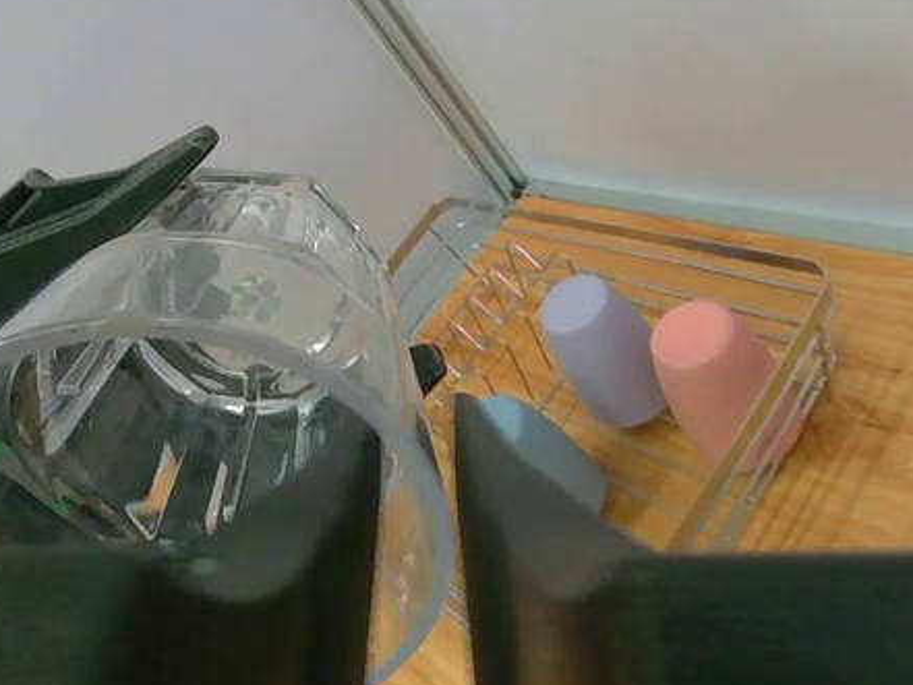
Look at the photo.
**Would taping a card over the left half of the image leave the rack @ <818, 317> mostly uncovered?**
yes

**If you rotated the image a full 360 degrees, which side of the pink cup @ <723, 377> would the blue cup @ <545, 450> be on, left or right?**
left

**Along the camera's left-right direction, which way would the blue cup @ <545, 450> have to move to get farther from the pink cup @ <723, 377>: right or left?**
left

